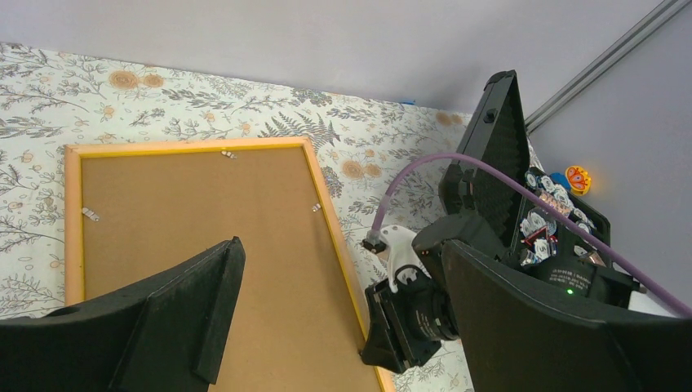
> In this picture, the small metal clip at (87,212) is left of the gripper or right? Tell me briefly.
The answer is left.
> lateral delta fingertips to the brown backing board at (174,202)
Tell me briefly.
For the brown backing board: 0.234 m to the left.
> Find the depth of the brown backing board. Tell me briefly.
0.474 m or so.
